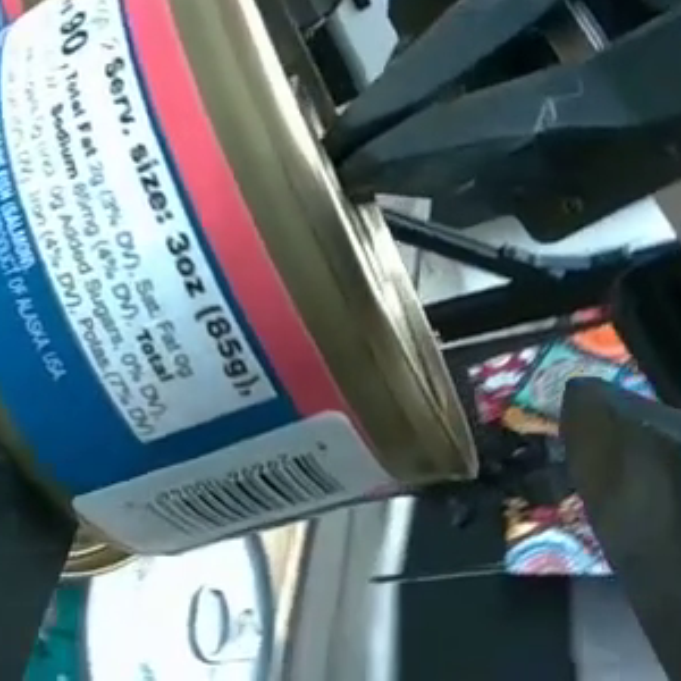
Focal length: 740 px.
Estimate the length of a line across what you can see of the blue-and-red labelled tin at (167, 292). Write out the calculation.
True size ≈ 7.1 cm
Edges: (30, 12), (280, 521)
Size in the image = √((280 − 30)² + (521 − 12)²) = 567 px
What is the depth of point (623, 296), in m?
0.18
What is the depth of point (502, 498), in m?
0.88
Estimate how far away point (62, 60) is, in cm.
8.3
